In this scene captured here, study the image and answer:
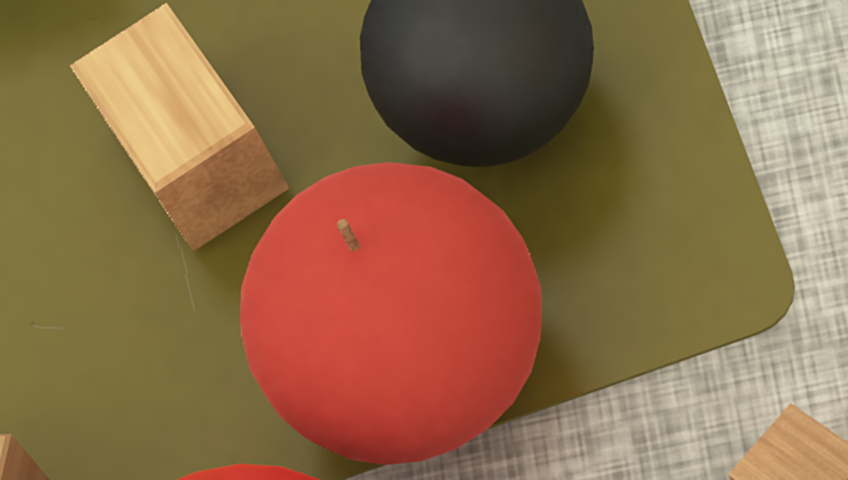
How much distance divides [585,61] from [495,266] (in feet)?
0.23

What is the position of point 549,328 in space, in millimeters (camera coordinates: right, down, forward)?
(30, 21, 700)

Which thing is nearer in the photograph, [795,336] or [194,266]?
[795,336]

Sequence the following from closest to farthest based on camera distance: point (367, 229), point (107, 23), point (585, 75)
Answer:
point (367, 229), point (585, 75), point (107, 23)

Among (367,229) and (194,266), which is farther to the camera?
(194,266)

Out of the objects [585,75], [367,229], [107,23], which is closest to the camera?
[367,229]

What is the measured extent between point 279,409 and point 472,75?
0.09 m

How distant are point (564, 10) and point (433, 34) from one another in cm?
3.3

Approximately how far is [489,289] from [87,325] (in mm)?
130

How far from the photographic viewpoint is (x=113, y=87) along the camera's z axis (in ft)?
2.38

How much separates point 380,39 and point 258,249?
0.06m

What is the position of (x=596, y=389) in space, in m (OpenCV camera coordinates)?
(0.041, 0.035, 0.690)

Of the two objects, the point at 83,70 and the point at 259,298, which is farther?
the point at 83,70

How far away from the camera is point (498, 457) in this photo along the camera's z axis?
688mm

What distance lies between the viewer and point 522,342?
25.90 inches

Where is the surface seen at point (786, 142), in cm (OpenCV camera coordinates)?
(8.8, -2.4, 71.0)

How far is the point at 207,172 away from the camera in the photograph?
71.4 centimetres

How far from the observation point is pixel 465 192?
66.3 centimetres

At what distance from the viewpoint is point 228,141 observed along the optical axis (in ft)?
2.33

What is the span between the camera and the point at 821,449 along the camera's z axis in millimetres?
645

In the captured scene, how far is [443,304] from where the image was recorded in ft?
2.11

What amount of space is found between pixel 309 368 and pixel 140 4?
0.546 ft

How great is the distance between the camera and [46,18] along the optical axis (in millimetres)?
784
